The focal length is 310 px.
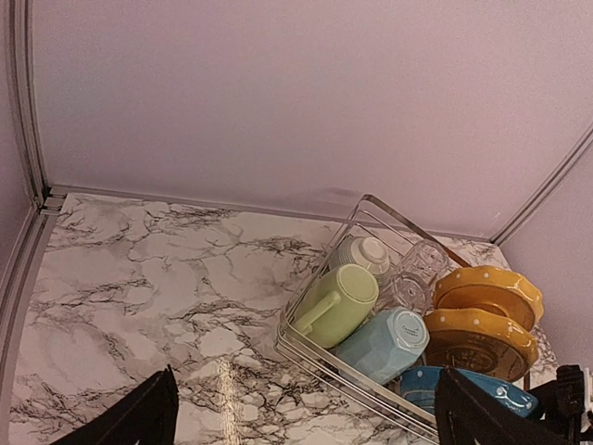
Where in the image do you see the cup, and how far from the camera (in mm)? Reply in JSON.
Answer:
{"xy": [338, 304], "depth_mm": 342}

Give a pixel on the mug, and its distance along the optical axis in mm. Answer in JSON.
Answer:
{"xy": [384, 345], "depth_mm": 317}

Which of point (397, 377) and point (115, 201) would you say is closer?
point (397, 377)

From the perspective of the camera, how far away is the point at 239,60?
374 mm

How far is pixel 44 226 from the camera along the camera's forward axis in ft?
1.24

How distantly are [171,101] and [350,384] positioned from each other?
44.0cm

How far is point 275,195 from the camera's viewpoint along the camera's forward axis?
1.877 ft

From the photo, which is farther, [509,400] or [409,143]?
[409,143]

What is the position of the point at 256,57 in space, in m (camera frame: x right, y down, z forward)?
(-0.062, -0.229, 0.376)

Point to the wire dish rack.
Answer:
[357, 387]

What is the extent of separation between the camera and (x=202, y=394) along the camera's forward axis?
1.055ft

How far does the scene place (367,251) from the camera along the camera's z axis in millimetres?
470

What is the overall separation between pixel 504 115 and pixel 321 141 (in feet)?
1.27

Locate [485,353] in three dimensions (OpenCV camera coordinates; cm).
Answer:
(23.9, 16.3, 33.9)

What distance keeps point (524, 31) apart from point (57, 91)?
2.491 feet

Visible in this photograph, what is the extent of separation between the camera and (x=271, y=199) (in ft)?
1.90

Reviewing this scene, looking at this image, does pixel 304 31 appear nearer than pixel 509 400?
No

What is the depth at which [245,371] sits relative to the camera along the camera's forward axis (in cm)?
36.2

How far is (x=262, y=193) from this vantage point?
0.56 meters

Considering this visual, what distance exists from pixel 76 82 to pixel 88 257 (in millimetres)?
251
